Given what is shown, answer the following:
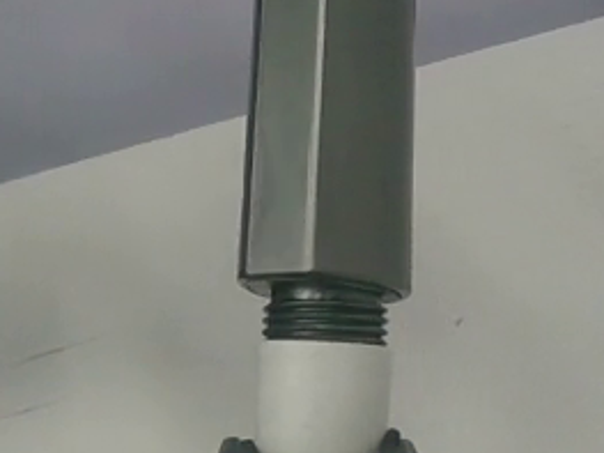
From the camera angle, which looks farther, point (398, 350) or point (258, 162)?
point (398, 350)

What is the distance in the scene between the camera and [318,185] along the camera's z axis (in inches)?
5.11

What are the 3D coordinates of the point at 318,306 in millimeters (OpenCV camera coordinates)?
(2, 12, 130)

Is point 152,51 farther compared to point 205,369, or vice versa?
point 152,51

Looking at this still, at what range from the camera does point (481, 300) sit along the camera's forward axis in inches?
18.79

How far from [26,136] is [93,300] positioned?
28.3cm

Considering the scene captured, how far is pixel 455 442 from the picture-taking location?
39.7 cm

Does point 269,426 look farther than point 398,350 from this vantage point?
No

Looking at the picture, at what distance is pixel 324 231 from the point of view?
5.04 inches

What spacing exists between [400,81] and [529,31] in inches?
30.27

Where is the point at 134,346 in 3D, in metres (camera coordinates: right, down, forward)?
(-0.091, 0.064, 0.482)

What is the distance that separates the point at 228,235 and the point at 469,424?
21.5cm

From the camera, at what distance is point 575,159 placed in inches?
22.89

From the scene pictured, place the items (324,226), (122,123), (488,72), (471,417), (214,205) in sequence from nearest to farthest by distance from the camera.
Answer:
(324,226) < (471,417) < (214,205) < (488,72) < (122,123)

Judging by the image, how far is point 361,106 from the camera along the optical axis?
5.37 inches

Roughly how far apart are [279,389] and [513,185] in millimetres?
460

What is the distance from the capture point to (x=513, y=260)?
0.50 m

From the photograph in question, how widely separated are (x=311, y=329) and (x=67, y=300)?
1.379ft

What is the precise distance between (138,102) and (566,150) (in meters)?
0.37

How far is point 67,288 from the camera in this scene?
21.02 inches

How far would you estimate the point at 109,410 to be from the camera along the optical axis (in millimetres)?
444

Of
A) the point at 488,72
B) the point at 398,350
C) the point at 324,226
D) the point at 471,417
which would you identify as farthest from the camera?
the point at 488,72

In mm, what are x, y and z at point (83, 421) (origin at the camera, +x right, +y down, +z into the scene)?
(-110, 97, 440)
